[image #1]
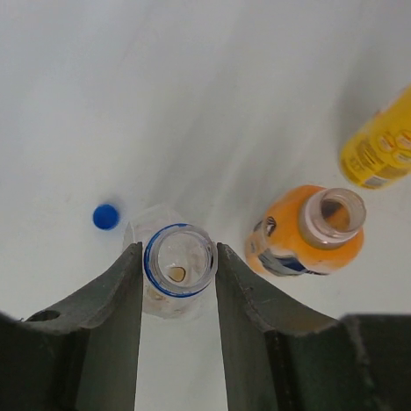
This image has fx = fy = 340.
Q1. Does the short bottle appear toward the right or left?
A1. Right.

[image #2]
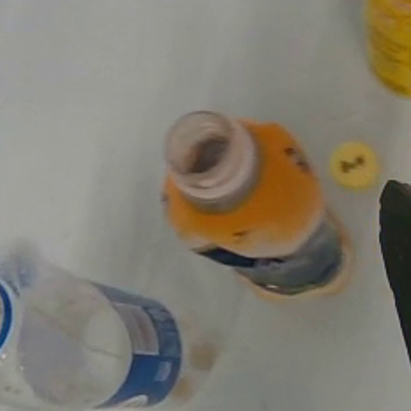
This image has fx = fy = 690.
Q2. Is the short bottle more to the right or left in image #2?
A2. Left.

